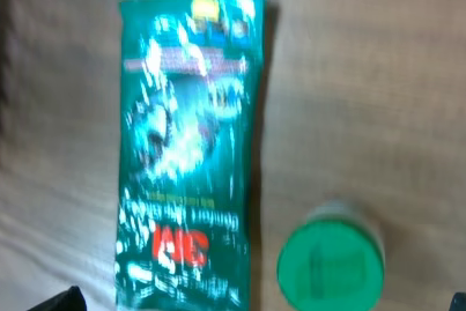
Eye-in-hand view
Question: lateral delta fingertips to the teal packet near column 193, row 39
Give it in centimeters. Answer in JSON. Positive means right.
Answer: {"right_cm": -6.1}

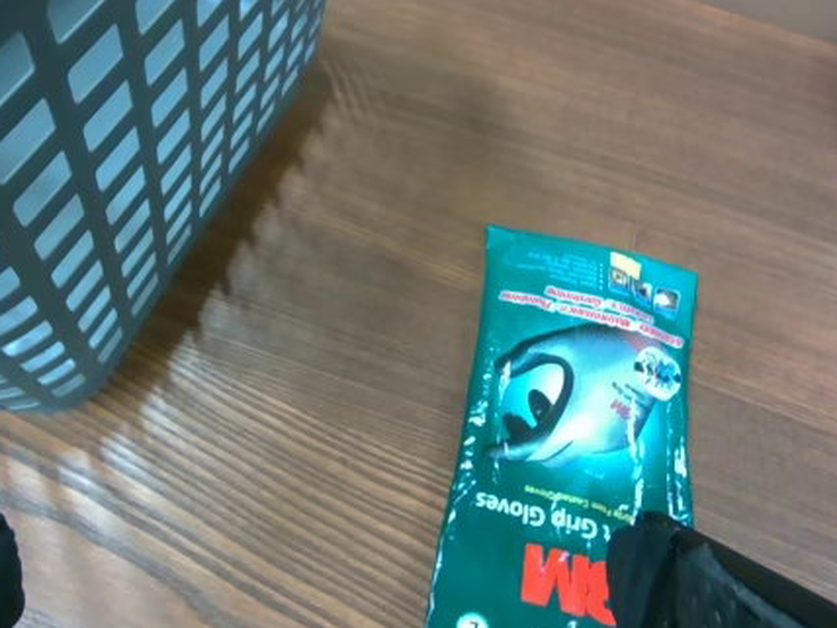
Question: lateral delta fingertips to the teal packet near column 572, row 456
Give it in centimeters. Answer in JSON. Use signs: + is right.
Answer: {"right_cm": 13.8}

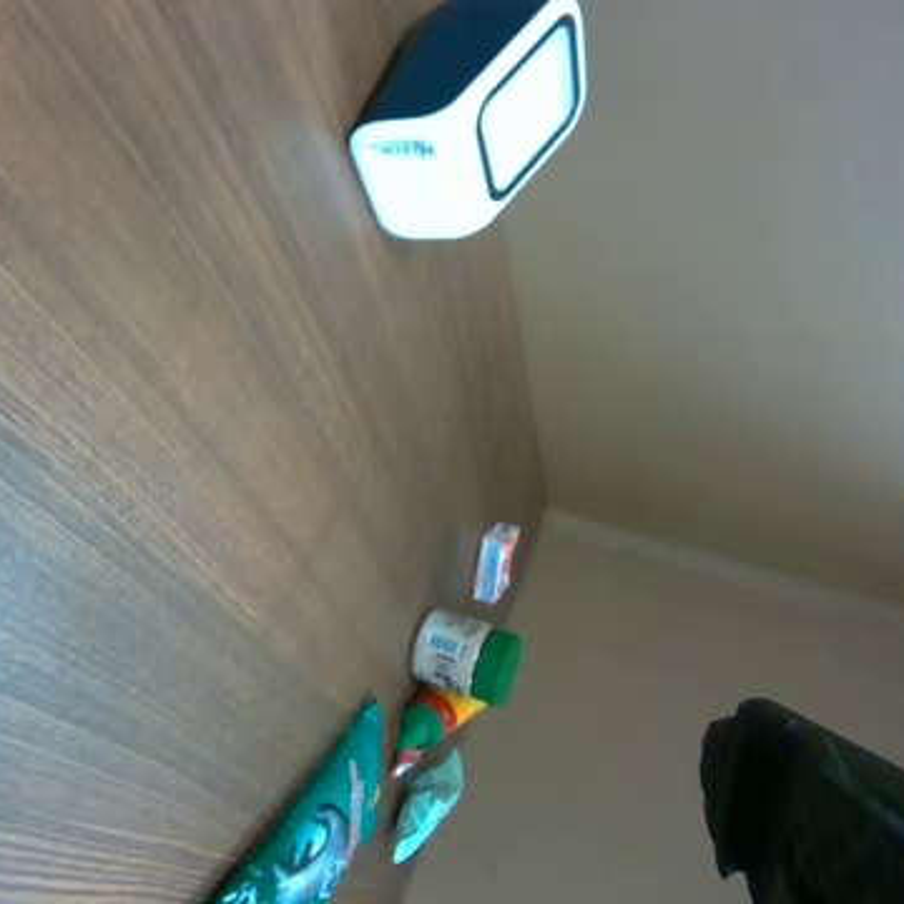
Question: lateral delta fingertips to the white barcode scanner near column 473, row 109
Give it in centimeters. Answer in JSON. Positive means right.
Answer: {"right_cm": 6.6}

